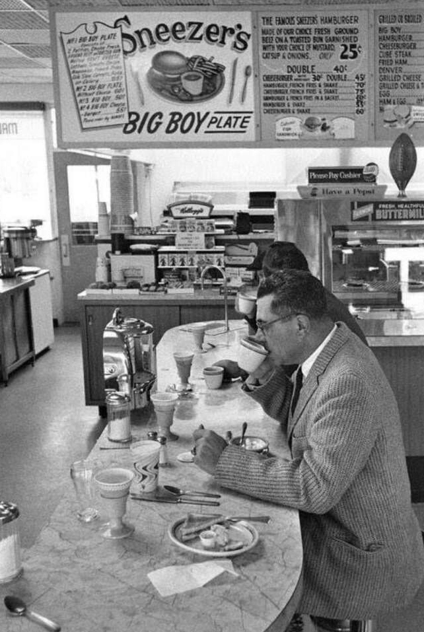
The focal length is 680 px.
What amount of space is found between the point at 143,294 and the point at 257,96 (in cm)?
224

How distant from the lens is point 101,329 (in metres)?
6.00

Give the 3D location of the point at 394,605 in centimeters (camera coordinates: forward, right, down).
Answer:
(204, 55, 87)

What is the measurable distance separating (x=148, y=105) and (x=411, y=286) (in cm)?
214

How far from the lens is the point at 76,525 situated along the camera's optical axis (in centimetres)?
196

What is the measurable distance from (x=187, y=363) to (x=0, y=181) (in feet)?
27.7

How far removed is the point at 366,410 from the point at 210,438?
496 millimetres

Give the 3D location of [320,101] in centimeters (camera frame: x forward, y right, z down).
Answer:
(448, 72, -142)

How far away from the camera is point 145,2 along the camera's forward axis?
18.3ft

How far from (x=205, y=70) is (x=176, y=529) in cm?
336

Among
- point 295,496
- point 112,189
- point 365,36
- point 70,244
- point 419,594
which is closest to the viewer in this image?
point 295,496

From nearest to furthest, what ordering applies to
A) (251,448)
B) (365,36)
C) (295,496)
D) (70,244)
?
(295,496) → (251,448) → (365,36) → (70,244)

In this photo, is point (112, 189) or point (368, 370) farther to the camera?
point (112, 189)

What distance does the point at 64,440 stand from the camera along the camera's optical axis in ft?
18.2

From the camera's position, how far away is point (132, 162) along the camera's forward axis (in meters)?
10.2

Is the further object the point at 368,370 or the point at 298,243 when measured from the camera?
the point at 298,243

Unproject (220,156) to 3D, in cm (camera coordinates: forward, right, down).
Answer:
(1170, 15, -277)

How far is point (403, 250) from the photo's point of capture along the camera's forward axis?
4553 mm

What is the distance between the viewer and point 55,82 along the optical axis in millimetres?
4421

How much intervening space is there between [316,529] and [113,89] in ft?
10.9

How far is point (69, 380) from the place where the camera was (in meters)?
7.37

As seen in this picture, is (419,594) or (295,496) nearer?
(295,496)

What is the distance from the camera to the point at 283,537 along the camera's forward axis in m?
1.85
